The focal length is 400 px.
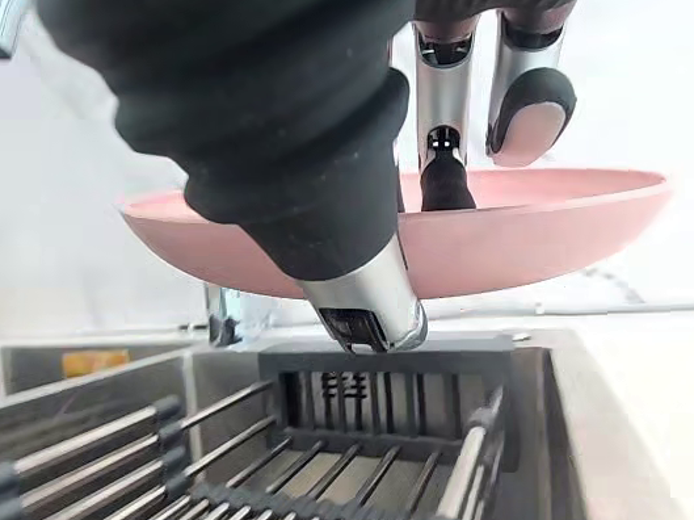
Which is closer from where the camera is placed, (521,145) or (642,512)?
(642,512)

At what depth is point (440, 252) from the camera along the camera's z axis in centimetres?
9.2

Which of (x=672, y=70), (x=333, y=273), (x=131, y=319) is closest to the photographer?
(x=333, y=273)

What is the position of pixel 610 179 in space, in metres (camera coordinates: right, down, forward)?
(0.124, -0.038, 0.183)

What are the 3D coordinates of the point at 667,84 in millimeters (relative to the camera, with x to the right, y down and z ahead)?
(290, -158, 353)

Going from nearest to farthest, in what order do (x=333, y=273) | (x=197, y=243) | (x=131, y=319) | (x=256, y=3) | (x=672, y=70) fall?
(x=256, y=3) → (x=333, y=273) → (x=197, y=243) → (x=672, y=70) → (x=131, y=319)

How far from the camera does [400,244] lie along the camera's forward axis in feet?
0.283

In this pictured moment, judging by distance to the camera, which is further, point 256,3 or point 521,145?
point 521,145

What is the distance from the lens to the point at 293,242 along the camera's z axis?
0.232 ft

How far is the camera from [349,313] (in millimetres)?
91

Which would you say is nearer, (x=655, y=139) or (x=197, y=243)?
(x=197, y=243)

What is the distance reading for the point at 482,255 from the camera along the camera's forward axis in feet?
0.304

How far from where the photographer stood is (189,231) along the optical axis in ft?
0.353

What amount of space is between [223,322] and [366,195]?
41.4 centimetres

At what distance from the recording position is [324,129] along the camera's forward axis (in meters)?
0.053

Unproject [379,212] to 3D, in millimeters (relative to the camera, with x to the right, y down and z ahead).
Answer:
(6, -8, 69)

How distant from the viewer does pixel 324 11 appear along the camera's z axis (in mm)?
46

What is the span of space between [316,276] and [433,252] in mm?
30

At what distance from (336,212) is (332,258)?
13 millimetres

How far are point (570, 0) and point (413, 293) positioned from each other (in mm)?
72

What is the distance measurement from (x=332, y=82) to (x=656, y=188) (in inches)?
3.66

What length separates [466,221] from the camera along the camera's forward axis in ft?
0.292
